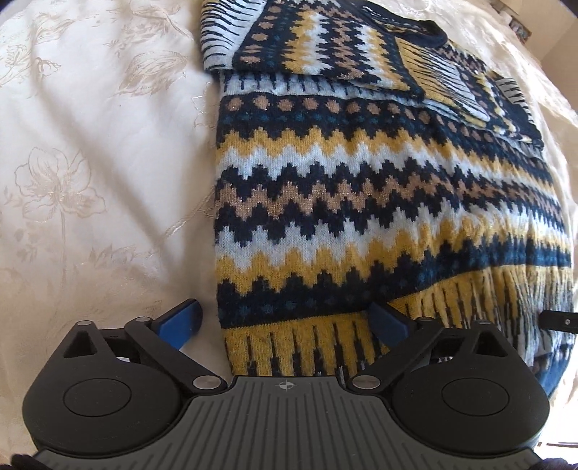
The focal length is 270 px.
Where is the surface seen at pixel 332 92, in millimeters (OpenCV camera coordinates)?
(34, -108, 170)

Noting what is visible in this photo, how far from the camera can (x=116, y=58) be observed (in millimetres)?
138

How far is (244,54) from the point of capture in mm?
154

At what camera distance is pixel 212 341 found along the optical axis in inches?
4.88

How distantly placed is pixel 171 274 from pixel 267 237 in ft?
0.173

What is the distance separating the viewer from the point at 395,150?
0.165 meters

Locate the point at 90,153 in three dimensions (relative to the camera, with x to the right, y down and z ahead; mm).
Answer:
(-114, -52, 121)

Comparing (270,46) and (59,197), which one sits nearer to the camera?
(59,197)

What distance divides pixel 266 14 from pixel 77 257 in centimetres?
24.3

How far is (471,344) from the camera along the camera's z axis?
0.067m

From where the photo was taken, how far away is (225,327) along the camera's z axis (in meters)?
0.122

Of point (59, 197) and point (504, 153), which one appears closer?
point (59, 197)

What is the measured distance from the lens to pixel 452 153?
17.0cm

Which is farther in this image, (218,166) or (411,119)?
(411,119)

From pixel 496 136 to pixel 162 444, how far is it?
1.084 ft

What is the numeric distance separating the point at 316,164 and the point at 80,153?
0.473 feet

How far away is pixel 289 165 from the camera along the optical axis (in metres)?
0.148

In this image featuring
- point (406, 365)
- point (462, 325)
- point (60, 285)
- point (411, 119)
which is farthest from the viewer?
point (411, 119)

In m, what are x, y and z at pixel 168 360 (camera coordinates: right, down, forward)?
(-0.034, 0.035, 0.068)

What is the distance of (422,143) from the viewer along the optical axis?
6.66 inches

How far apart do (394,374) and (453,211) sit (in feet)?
0.436

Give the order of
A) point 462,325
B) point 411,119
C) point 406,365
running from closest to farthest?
point 406,365
point 462,325
point 411,119

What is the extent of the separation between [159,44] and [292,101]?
12.1cm
